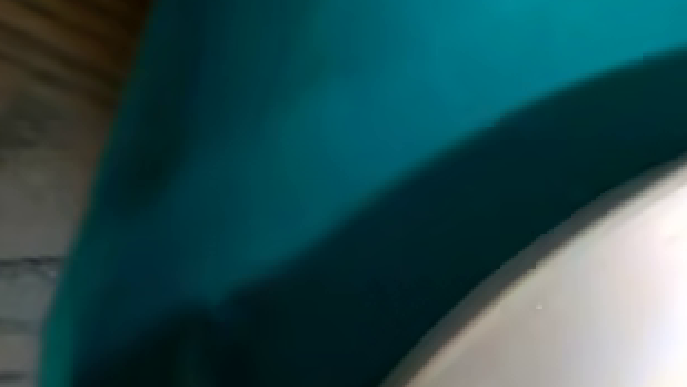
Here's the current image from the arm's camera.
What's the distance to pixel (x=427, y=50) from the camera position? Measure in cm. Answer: It's 8.4 centimetres away.
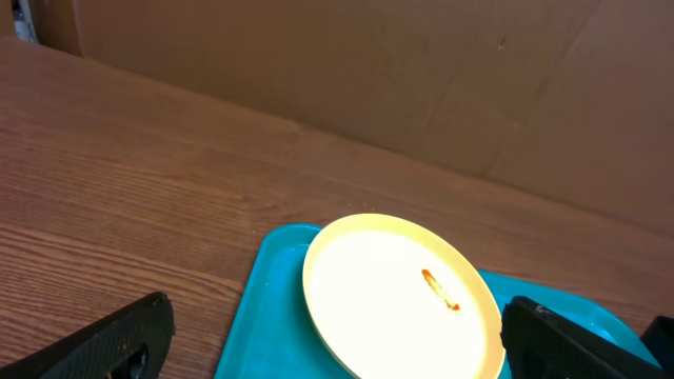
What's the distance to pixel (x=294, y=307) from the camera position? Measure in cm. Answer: It's 28.6 centimetres away.
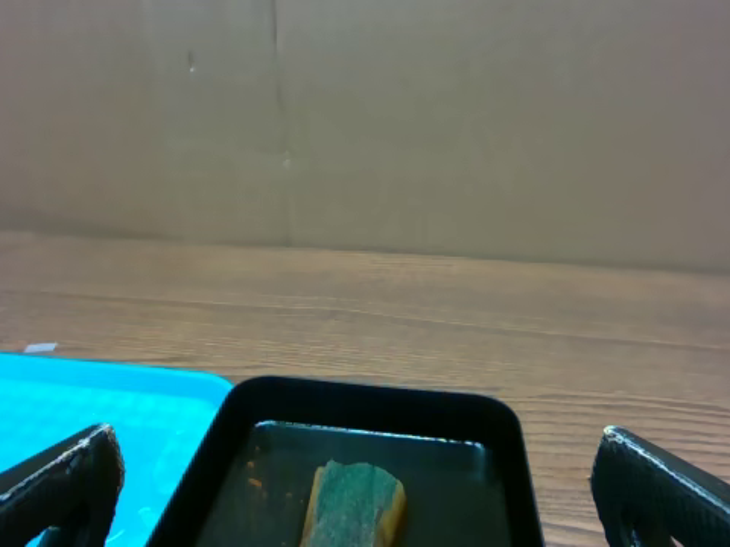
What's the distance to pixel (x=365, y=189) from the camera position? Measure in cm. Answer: It's 60.7 centimetres away.
